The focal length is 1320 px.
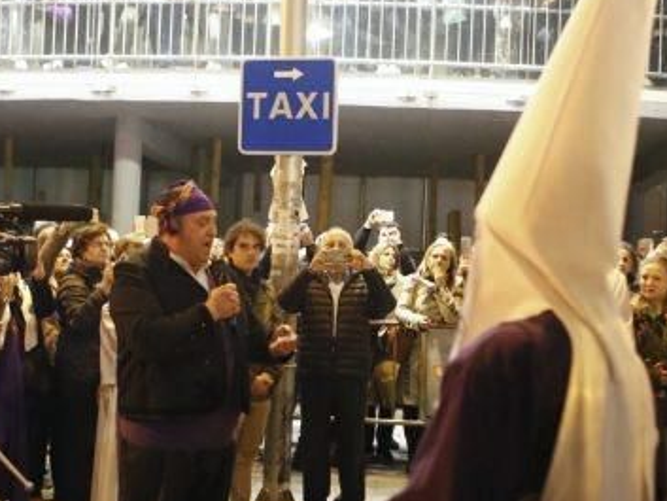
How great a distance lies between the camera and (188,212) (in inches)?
232

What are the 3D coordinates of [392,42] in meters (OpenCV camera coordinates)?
(0.72, -2.59, 16.60)

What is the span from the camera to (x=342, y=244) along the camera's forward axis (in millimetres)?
9187

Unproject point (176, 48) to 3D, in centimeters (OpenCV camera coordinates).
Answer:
(-200, -258, 1669)

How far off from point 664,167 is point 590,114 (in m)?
17.4

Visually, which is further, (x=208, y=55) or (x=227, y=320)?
(x=208, y=55)

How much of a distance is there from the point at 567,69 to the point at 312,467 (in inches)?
255

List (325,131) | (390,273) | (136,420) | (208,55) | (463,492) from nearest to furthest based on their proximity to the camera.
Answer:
(463,492) → (136,420) → (325,131) → (390,273) → (208,55)

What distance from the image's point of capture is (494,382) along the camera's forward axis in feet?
8.87

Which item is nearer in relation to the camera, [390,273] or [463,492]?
[463,492]

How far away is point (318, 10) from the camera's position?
54.7 feet

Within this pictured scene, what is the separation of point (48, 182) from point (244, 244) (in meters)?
15.2

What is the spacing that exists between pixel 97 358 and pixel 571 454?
622 centimetres

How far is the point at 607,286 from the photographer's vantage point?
2868 mm

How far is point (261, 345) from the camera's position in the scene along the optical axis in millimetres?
7408

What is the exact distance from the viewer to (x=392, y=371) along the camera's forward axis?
443 inches

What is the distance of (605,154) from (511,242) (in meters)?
0.27

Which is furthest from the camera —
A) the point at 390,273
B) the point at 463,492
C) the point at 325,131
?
the point at 390,273

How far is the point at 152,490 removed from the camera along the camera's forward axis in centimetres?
592

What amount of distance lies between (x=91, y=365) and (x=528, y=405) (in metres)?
6.20

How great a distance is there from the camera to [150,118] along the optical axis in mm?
17809

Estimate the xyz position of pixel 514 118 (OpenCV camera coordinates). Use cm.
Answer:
(226, -166, 1691)

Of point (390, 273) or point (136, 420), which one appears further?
point (390, 273)
